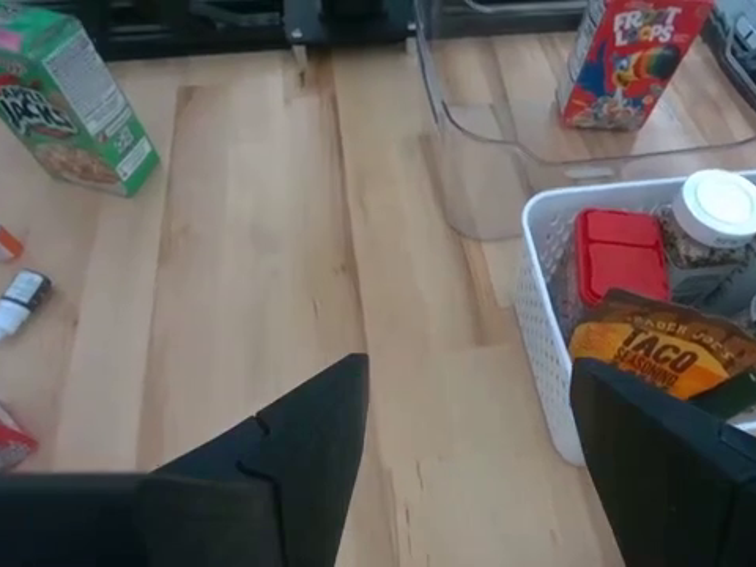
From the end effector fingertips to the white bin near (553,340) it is 16.4 cm.
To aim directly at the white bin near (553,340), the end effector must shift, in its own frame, down.
